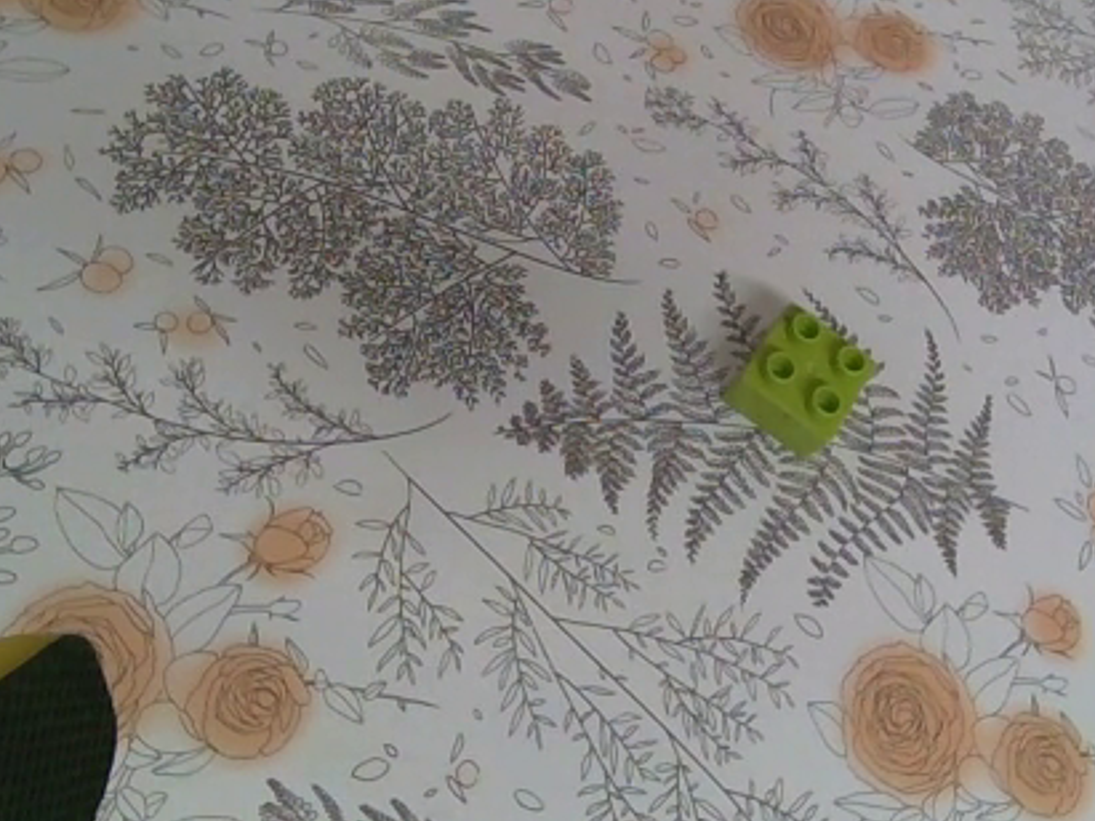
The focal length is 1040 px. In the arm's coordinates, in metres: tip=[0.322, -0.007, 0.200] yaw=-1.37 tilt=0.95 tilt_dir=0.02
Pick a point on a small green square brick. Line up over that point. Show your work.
Small green square brick: at (803, 377)
Spot straight below the gripper: (430, 776)
Offset right in the picture ≈ 0.100 m
Offset up in the picture ≈ 0.105 m
Picture right, in the arm's axes = (cos(yaw), sin(yaw)) = (cos(-1.37), sin(-1.37)) = (0.199, -0.980)
Picture up, in the arm's axes = (-sin(yaw), cos(yaw)) = (0.980, 0.199)
Move = offset right × picture right + offset up × picture up = 0.100 × (0.199, -0.980) + 0.105 × (0.980, 0.199) = (0.123, -0.077) m
Target = tip + move = (0.322, -0.007) + (0.123, -0.077) = (0.445, -0.084) m
Distance to move = √(0.123² + (-0.077)²) = 0.145 m
Lined up already (within 0.02 m)? 0.145 ≥ 0.02, so no
